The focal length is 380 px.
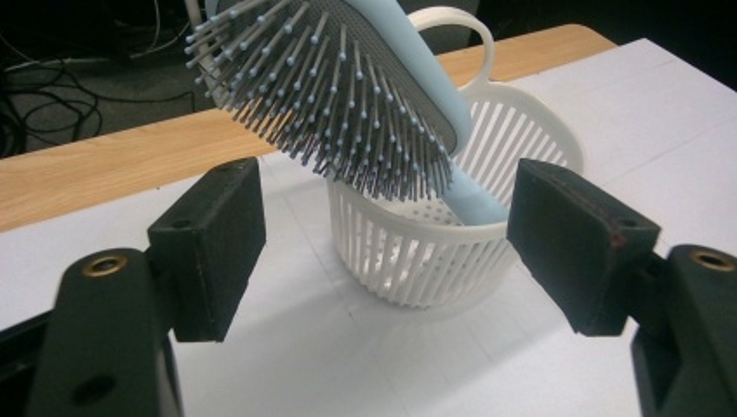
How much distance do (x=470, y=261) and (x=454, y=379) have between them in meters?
0.076

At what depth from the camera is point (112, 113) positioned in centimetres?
128.2

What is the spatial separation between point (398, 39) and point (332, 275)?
0.165 meters

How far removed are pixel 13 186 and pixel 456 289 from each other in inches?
13.29

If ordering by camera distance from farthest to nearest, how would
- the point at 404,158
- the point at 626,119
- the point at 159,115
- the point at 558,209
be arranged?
the point at 159,115, the point at 626,119, the point at 404,158, the point at 558,209

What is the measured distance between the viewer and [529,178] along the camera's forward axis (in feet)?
0.335

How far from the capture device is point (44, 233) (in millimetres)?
245

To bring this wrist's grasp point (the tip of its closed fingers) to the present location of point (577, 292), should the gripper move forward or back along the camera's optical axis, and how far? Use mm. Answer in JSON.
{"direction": "back", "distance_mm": 23}

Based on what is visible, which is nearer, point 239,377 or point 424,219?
point 239,377

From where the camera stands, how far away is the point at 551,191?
9.3cm

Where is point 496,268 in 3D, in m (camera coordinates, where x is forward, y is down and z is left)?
(0.207, 0.033, -0.070)

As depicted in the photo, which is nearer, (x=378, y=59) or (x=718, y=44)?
(x=378, y=59)

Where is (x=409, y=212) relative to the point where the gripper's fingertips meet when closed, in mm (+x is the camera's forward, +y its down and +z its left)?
(174, 8, -25)

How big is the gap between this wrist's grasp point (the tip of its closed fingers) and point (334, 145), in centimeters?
3.7

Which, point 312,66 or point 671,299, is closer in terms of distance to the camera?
point 671,299

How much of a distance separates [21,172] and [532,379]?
400 millimetres

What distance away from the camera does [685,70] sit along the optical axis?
1.471 feet

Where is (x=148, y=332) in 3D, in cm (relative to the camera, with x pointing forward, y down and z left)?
(5.5, 1.8, 3.3)

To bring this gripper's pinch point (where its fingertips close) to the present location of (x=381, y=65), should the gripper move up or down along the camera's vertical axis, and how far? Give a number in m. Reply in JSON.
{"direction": "up", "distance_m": 0.042}

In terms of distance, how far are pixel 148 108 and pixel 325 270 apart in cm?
135.6

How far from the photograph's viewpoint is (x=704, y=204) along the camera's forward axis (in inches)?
12.69

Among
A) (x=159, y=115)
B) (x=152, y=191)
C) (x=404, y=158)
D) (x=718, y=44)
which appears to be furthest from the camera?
(x=159, y=115)

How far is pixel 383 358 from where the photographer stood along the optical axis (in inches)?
8.56

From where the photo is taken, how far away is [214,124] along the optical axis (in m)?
0.353

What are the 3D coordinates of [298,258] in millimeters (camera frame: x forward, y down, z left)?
(252, 33, 47)

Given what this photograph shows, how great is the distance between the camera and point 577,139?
20.7 cm

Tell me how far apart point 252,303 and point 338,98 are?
15.6 centimetres
